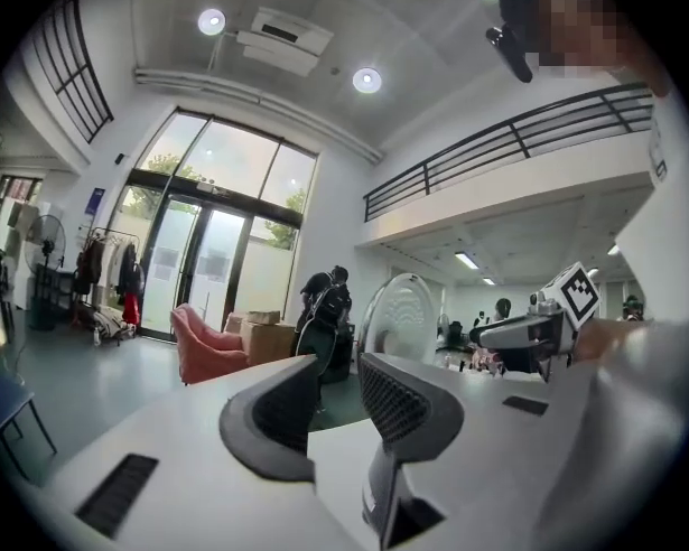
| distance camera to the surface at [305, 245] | 302cm |
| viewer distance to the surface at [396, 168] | 319cm |
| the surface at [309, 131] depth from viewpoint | 292cm |
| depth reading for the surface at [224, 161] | 243cm |
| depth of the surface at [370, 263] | 378cm |
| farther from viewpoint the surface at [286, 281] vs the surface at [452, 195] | The surface at [286, 281] |
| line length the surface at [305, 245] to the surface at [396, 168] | 254cm |
